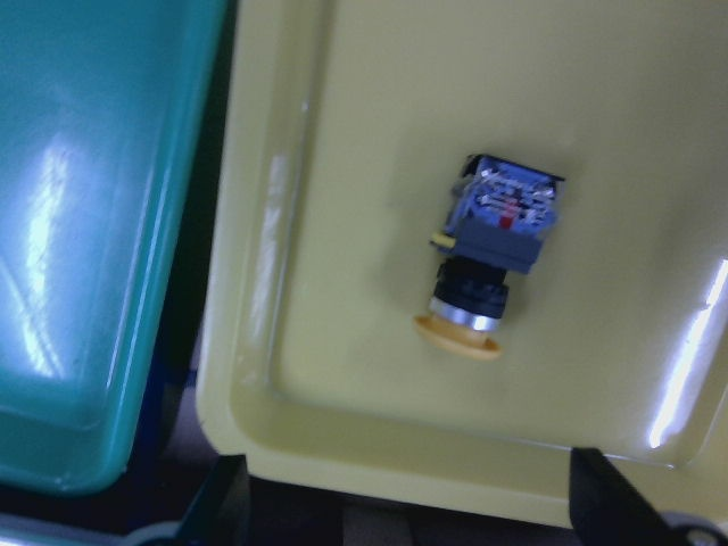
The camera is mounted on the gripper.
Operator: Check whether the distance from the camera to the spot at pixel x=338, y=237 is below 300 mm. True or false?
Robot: True.
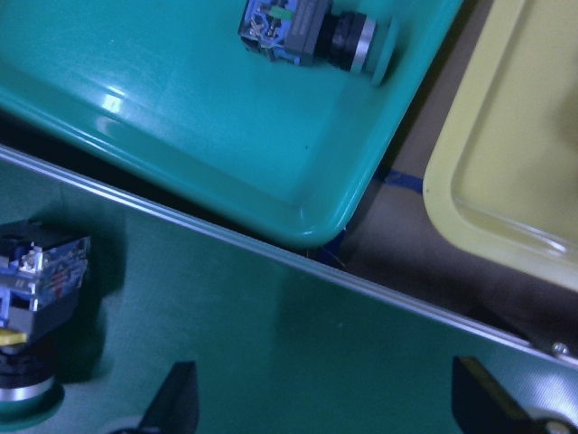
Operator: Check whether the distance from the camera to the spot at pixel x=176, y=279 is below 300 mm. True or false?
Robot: True.
